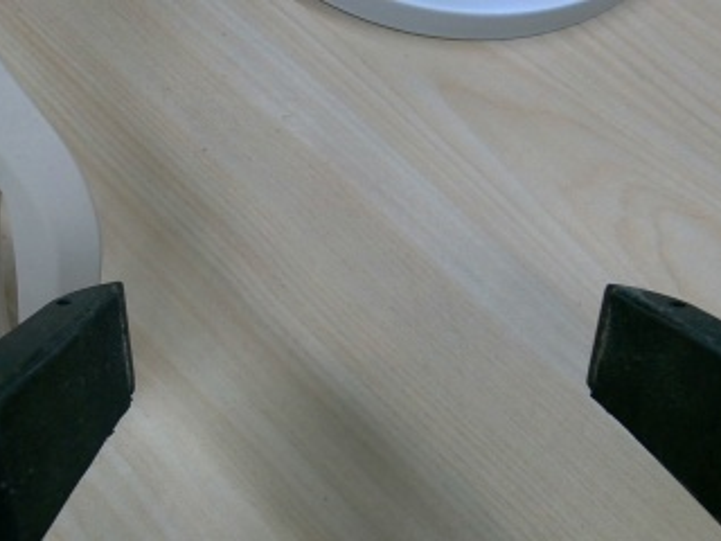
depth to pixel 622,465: 15.5 centimeters.
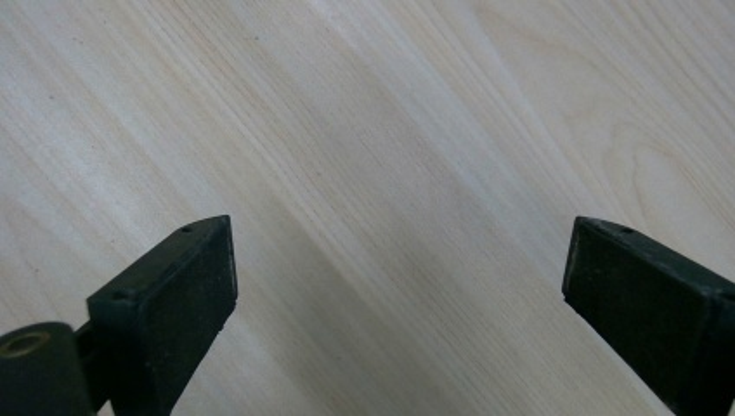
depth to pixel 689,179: 15.7 centimeters.
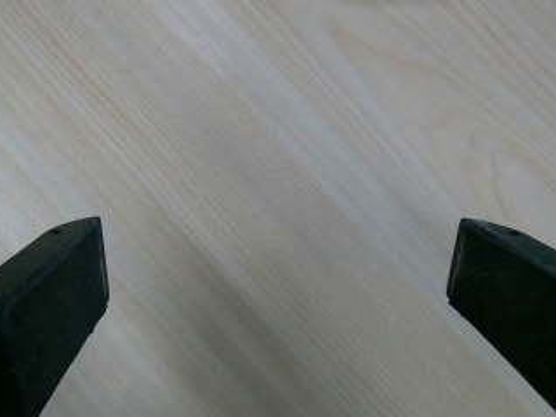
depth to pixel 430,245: 15.9 centimeters.
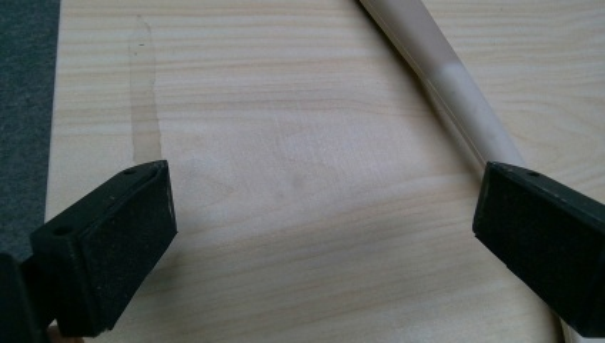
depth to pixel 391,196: 12.2 centimeters.
